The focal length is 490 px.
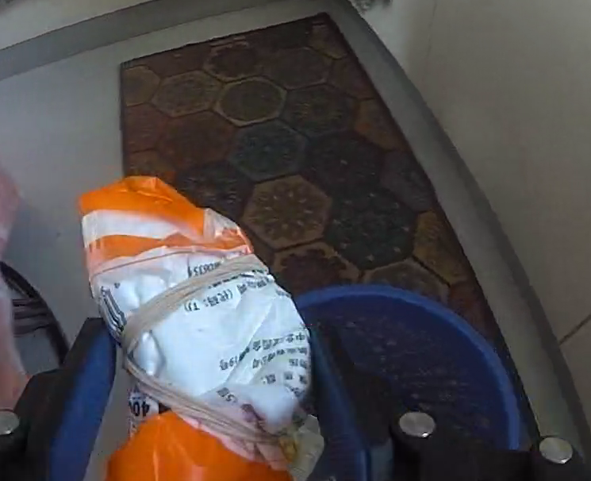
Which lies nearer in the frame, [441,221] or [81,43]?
[441,221]

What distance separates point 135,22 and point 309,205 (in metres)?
0.576

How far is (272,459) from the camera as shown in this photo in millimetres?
99

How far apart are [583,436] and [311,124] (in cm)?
64.0

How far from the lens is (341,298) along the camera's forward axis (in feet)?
1.234

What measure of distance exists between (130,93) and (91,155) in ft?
0.525

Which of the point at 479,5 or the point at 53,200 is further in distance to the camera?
the point at 53,200

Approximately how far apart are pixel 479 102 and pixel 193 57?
60.8 centimetres

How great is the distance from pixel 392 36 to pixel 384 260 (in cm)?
35.0

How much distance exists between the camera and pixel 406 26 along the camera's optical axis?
0.657m

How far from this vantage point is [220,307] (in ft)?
0.347

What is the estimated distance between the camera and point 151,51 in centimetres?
94.0

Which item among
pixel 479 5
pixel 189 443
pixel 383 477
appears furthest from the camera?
pixel 479 5

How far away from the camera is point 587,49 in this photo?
335mm

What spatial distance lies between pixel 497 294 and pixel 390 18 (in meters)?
0.438

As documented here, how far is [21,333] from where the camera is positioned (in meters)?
0.608

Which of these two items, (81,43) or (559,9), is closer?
(559,9)

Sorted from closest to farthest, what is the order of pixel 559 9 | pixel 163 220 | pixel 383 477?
pixel 383 477
pixel 163 220
pixel 559 9

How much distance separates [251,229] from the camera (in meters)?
0.705

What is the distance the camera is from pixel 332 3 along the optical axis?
993mm

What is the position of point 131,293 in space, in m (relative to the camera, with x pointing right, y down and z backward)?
(-0.036, 0.012, -0.105)

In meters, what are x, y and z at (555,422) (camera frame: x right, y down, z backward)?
(0.341, 0.235, -0.531)

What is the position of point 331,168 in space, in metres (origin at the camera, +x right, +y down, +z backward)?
(0.058, -0.111, -0.759)
